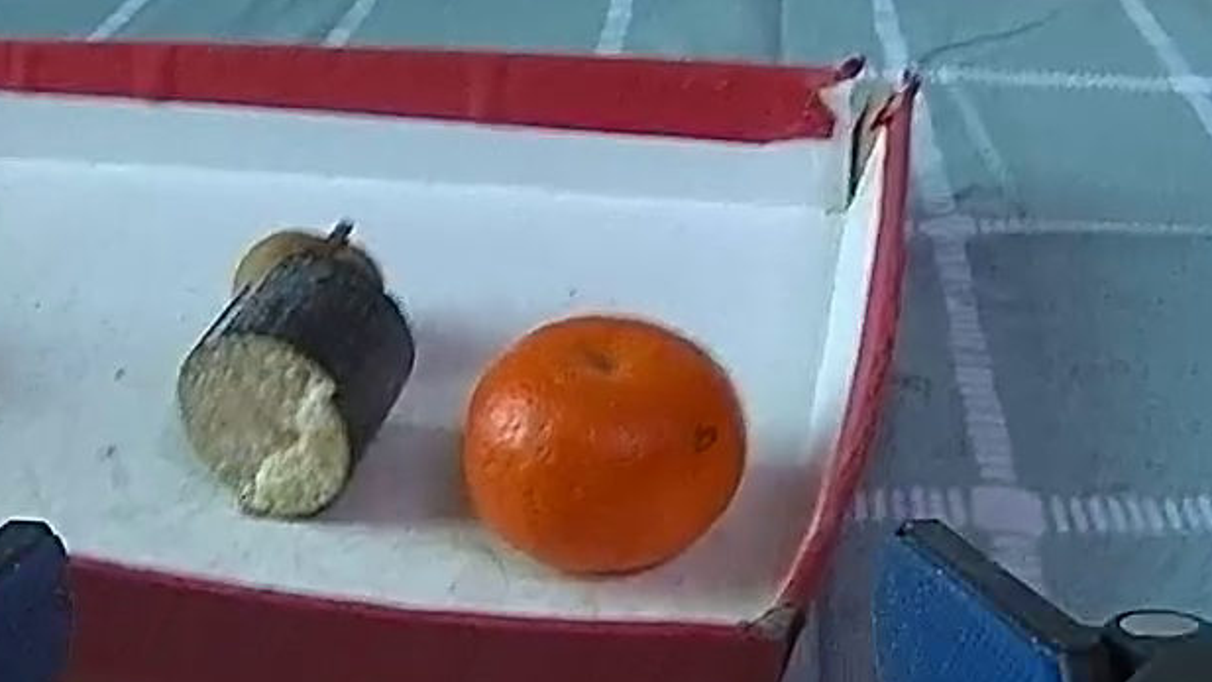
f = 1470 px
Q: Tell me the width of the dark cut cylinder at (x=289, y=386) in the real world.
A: 45 mm
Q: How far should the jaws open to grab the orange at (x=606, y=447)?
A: 45 mm
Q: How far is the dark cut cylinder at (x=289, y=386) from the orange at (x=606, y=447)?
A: 56 mm
